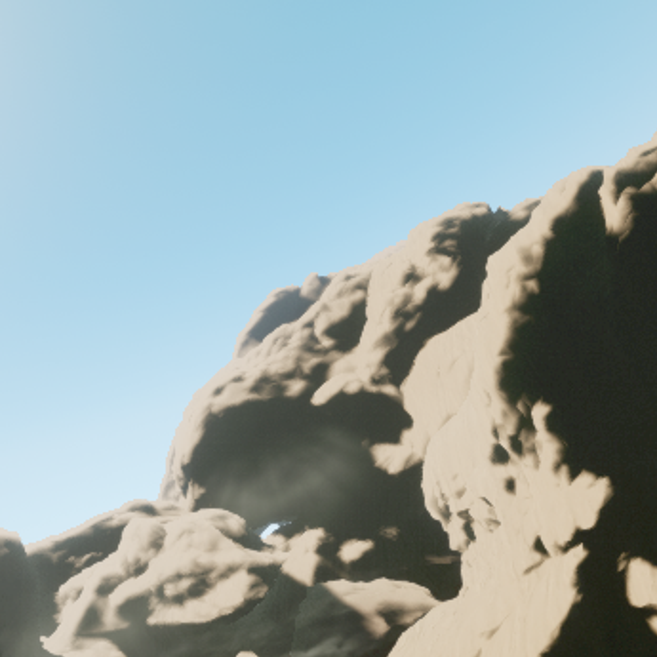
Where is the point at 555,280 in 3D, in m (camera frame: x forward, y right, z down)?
(43.49, 14.16, -2.77)

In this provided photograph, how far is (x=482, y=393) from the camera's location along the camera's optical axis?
155 ft

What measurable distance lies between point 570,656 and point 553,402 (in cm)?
1506

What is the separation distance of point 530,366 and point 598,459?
7229 mm

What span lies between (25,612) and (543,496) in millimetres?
59837

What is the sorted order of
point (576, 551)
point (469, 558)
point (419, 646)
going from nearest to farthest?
point (576, 551) → point (419, 646) → point (469, 558)

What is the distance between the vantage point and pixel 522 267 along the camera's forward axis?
44087 millimetres

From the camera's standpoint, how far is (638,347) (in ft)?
139

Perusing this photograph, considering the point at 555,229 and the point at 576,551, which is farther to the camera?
the point at 555,229

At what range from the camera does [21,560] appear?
7006 centimetres

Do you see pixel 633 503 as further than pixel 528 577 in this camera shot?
No

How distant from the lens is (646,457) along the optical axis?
41.7 meters

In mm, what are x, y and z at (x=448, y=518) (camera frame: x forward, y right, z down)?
(69623, 12572, 21532)

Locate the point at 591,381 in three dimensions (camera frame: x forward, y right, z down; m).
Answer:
(42.96, 16.35, 3.78)

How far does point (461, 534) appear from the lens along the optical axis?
65.6 m

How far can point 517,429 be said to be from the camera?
4590 centimetres

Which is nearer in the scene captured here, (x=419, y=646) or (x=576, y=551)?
(x=576, y=551)

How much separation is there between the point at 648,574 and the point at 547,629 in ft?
20.9

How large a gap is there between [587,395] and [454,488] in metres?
23.9

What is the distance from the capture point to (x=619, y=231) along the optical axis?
41.1 m

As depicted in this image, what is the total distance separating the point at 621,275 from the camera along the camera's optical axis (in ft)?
135

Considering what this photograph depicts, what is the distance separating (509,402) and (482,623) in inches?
603

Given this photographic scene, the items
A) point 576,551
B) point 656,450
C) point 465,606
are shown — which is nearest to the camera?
point 576,551
